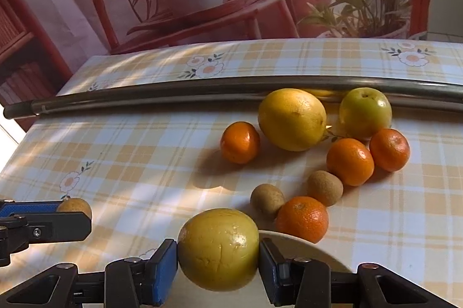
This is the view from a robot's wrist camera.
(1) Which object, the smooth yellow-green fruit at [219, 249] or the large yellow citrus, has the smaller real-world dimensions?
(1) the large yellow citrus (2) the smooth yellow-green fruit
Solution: 2
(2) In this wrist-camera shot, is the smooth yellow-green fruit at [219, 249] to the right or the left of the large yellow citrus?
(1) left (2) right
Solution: 1
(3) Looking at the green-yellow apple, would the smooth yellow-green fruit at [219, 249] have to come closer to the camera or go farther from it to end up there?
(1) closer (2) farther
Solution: 2
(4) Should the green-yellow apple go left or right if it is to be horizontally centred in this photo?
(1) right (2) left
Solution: 2
